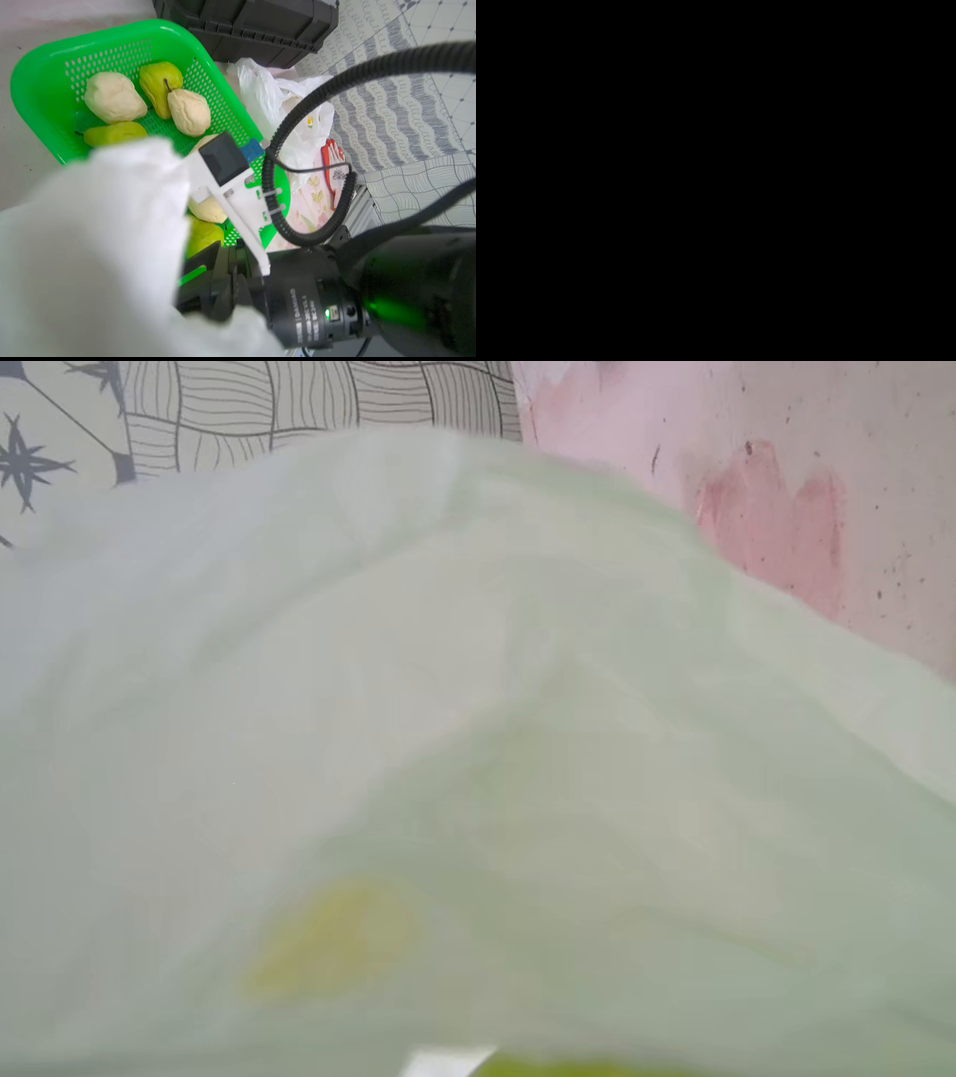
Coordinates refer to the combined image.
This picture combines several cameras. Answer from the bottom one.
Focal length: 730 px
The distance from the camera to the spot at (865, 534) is 26.1 centimeters.
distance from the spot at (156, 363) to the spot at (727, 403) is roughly 39.8 centimeters
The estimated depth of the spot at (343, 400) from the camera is 59.8 centimeters.
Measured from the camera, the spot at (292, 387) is 58.9 centimeters away.
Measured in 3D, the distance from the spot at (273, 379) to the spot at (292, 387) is 1.2 centimeters.
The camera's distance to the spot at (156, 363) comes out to 56.8 centimeters.
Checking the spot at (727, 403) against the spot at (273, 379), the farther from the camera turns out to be the spot at (273, 379).
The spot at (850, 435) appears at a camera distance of 26.5 centimeters.
